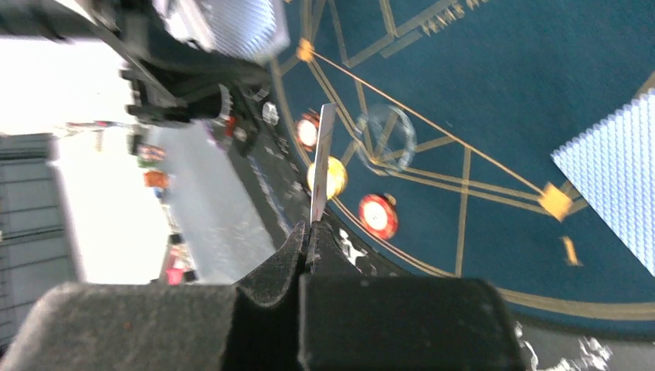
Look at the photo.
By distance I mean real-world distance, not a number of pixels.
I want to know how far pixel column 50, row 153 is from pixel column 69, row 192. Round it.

39 centimeters

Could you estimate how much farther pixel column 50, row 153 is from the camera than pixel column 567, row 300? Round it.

197 centimeters

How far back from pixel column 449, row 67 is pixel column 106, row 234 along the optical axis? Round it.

143 centimeters

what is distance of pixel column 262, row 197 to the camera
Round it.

52 centimeters

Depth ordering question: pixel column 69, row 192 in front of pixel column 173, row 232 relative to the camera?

no

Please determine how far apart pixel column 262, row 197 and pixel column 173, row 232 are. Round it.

52 centimeters

